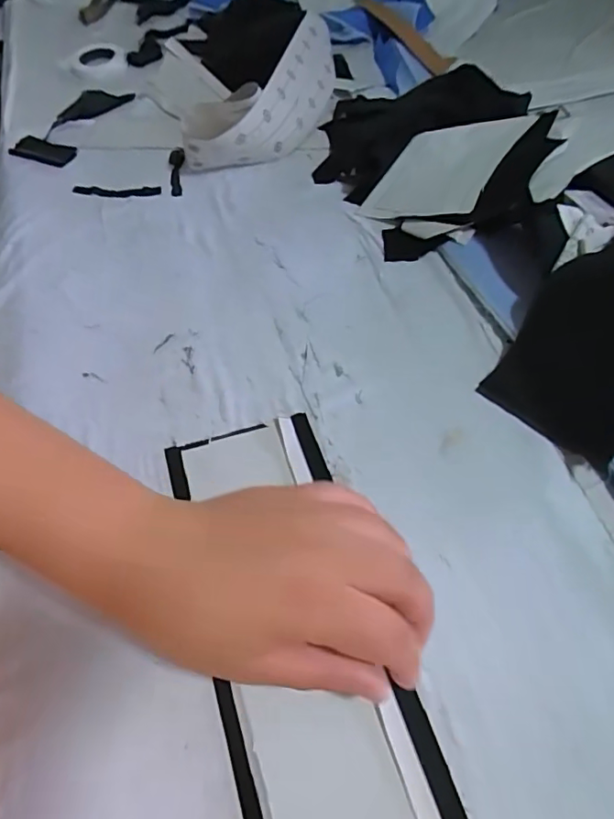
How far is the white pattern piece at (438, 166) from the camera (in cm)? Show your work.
Edges: (361, 211), (537, 116)
Actual size ≈ 15.9 cm
Size in the image = √((537 − 361)² + (211 − 116)²) = 200 px
Focal length ≈ 530 px
Depth = focal length × actual size / size in the image = 530 × 15.9 / 200 = 42.1 cm
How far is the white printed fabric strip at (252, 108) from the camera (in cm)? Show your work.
Edges: (187, 166), (331, 46)
Actual size ≈ 17.4 cm
Size in the image = √((331 − 187)² + (166 − 46)²) = 187 px
Depth = focal length × actual size / size in the image = 530 × 17.4 / 187 = 49.3 cm
